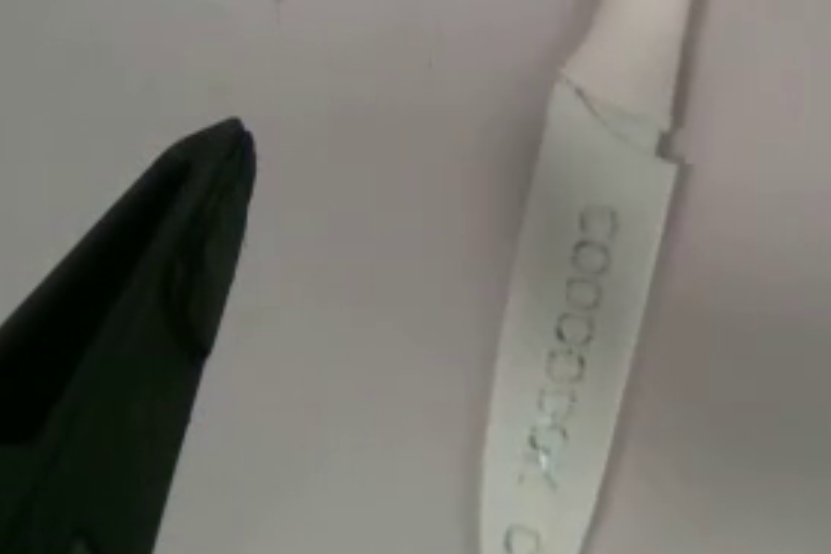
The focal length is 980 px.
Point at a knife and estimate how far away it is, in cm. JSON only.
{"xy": [603, 174], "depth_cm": 18.1}
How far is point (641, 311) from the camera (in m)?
0.180
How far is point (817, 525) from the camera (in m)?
0.184
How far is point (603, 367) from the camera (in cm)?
18.1
